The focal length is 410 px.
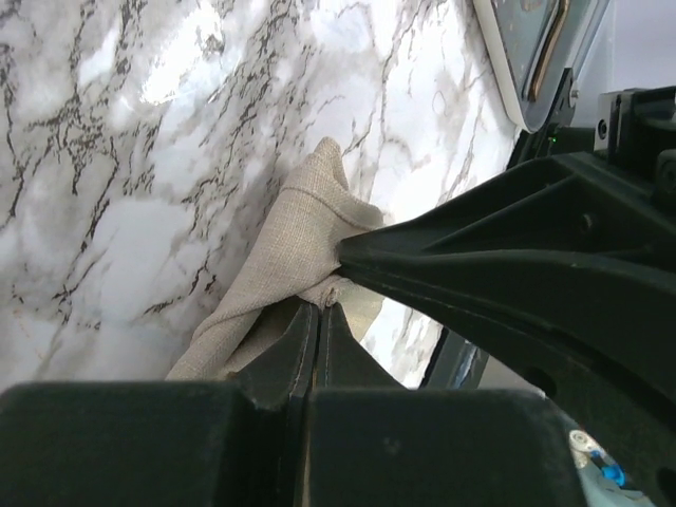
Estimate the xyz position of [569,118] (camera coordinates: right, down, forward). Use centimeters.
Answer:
(27.4, -16.7, 49.1)

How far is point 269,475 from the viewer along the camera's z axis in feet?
0.18

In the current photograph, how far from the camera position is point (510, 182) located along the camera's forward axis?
13.7 centimetres

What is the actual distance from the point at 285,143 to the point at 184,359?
9.3 cm

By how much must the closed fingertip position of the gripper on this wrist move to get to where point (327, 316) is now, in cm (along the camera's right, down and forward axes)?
(0.2, -0.1, -2.3)

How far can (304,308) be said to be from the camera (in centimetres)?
13.4

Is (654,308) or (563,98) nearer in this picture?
(654,308)

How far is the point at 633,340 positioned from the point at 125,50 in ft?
0.47

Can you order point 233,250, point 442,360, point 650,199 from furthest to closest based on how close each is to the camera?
1. point 442,360
2. point 233,250
3. point 650,199

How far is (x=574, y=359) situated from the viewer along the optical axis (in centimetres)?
8.9

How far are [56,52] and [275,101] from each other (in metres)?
0.07

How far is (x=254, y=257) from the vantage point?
14.3cm

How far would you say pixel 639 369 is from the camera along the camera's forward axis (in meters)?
0.07

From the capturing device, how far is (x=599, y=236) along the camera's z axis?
103mm

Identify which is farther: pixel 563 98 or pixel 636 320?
pixel 563 98

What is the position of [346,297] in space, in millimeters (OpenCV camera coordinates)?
(2, 14, 152)

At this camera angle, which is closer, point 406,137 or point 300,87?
point 300,87

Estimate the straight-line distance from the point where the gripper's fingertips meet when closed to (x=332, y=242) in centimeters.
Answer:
2.5

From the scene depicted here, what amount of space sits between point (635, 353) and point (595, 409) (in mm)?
21

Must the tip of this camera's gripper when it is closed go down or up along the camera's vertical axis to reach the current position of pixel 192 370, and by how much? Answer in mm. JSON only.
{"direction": "down", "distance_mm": 18}

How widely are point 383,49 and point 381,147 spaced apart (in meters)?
0.05

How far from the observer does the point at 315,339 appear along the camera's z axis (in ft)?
0.35

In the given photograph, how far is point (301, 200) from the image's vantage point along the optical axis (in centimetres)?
14.6

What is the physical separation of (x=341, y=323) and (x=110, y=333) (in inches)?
2.99

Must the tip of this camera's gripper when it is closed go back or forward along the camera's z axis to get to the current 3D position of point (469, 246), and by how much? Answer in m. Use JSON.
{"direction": "back", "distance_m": 0.026}

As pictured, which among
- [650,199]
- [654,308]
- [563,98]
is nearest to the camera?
[654,308]

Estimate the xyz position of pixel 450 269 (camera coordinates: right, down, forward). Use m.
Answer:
(0.029, 0.003, 0.111)
